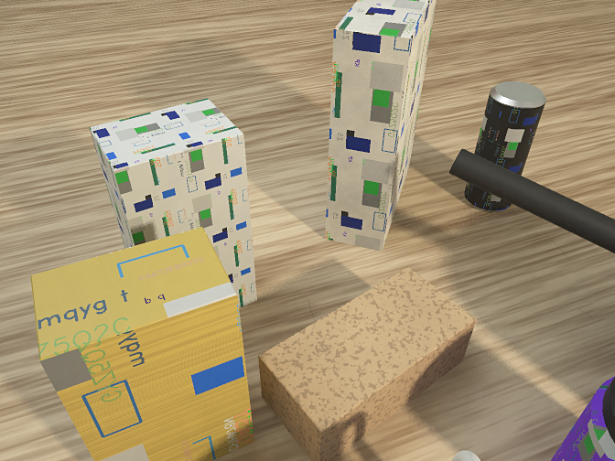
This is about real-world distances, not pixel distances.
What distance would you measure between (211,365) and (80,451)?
0.150 metres

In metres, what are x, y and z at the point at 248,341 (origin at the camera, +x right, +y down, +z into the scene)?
(-0.050, 0.095, 0.443)

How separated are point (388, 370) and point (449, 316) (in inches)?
2.83

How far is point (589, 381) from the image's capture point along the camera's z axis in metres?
0.417

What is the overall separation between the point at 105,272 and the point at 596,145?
2.146 ft

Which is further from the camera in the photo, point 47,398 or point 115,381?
point 47,398

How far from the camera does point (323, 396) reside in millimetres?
343

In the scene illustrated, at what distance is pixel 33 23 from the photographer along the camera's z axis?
1.031 meters

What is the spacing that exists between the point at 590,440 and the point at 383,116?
0.898 feet

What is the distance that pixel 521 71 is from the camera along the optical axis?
87.0 centimetres

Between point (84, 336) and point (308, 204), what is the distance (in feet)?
1.199

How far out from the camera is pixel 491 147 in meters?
0.532

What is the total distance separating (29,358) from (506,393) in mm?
387

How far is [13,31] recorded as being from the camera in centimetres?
99.6

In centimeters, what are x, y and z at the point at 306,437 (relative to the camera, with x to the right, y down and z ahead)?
(-0.1, 14.1, 35.3)

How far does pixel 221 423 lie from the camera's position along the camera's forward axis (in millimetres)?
341

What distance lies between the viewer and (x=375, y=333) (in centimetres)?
38.3

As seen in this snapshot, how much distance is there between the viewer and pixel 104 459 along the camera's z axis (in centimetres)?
30.8

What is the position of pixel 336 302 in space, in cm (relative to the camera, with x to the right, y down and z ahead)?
(2.7, 6.6, 47.8)
